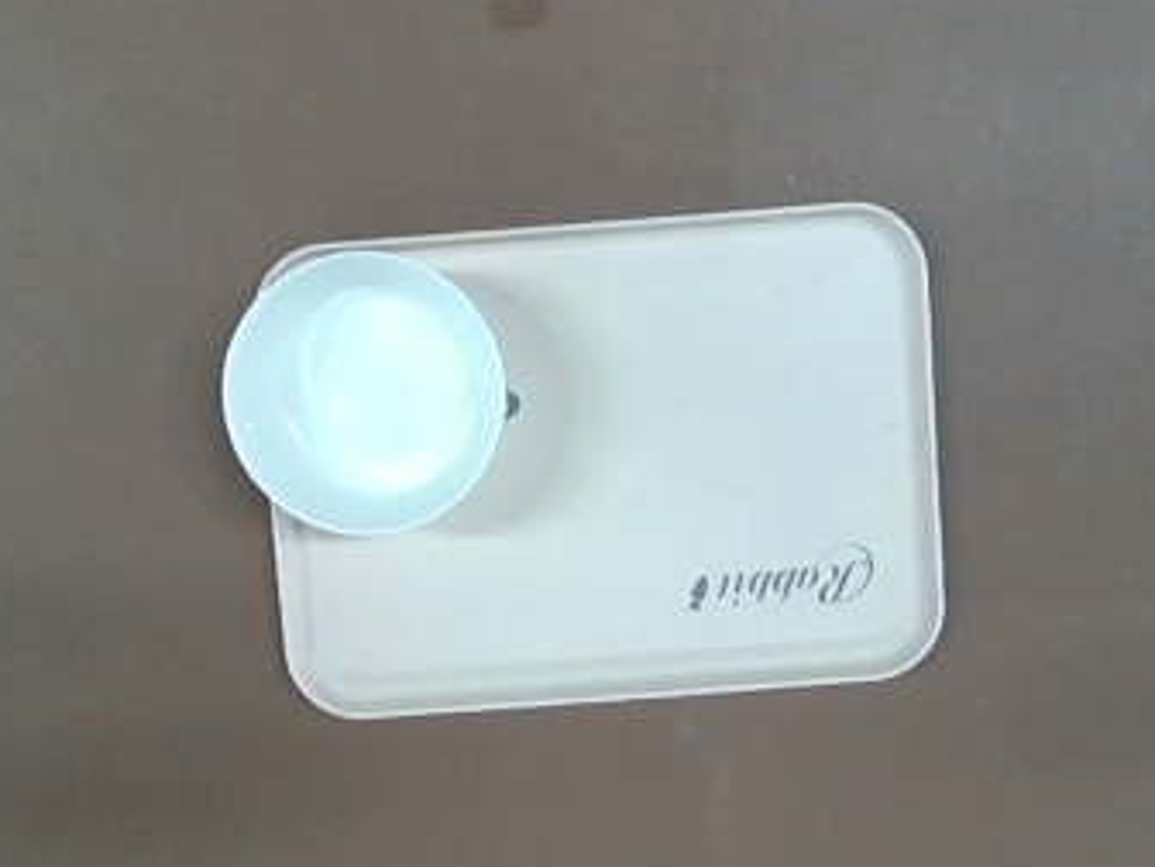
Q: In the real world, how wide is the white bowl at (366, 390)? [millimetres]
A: around 117 millimetres
